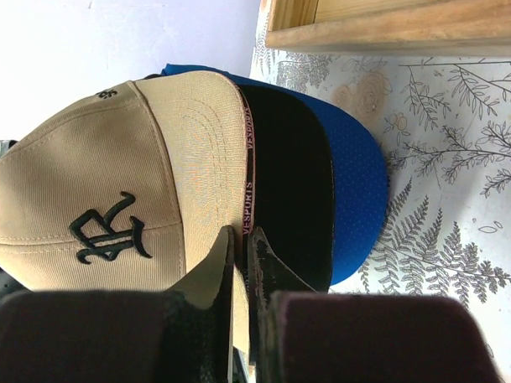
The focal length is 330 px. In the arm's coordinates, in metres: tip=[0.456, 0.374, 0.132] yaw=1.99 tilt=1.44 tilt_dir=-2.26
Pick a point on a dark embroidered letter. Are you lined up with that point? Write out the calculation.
Dark embroidered letter: pixel (109, 251)
Where the gripper would land if lowered vertically: (291, 232)
Offset right in the image ≈ -0.044 m
Offset up in the image ≈ -0.009 m
Image right, in the arm's axes = (cos(yaw), sin(yaw)) = (cos(1.99), sin(1.99)) = (-0.407, 0.913)
Image up, in the arm's axes = (-sin(yaw), cos(yaw)) = (-0.913, -0.407)
Move = offset right × image right + offset up × image up = -0.044 × (-0.407, 0.913) + (-0.009) × (-0.913, -0.407) = (0.026, -0.037) m
Target = tip + move = (0.456, 0.374) + (0.026, -0.037) = (0.482, 0.337) m
Length of the move = √(0.026² + (-0.037)²) = 0.045 m
Lined up (within 0.02 m)? 0.045 ≥ 0.02, so no
